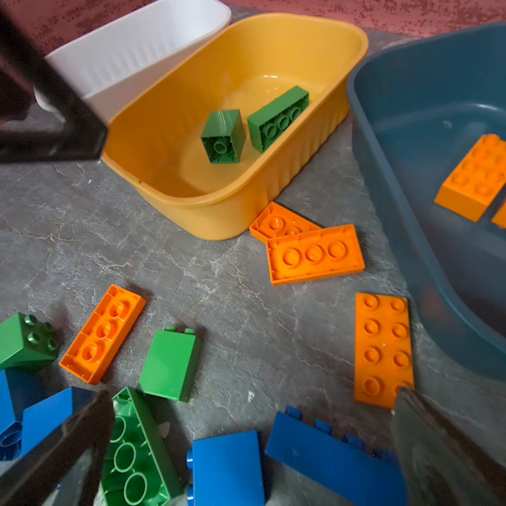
Query: If the green brick at 18,345 were in the middle of the frame, which direction, right or left, would the camera turn to put the chunky orange brick at 470,188 there instead?
Result: Right.
Query: Which of the chunky orange brick at 470,188 or the green brick at 18,345 does not have the other one to its left, from the camera's view?
Result: The green brick.
